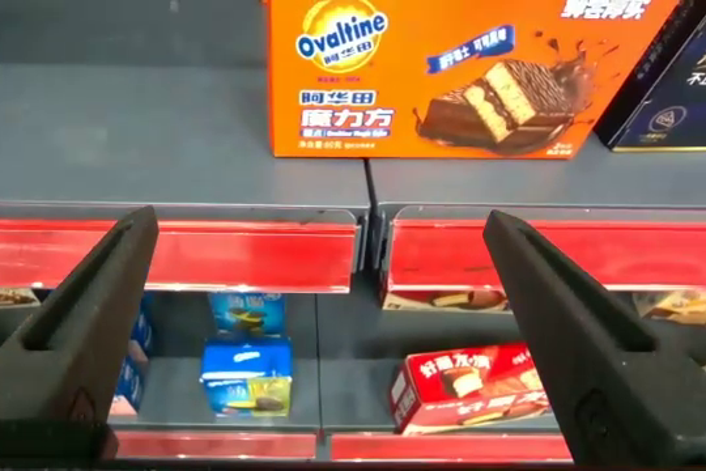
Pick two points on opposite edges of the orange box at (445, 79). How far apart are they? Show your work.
Physical size ≈ 17.8 cm
Opposite edges: (269, 79), (624, 79)
Size in the image = 624 − 269 = 355 px
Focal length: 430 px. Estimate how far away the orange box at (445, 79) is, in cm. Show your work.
Depth = focal length × physical size ÷ size in the image = 430 × 17.8 ÷ 355 = 21.6 cm
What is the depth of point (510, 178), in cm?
24.3
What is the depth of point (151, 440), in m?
0.549
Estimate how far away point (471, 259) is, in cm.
23.3
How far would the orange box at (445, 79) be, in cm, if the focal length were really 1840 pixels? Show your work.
Depth = focal length × physical size ÷ size in the image = 1840 × 17.8 ÷ 355 = 92.3 cm
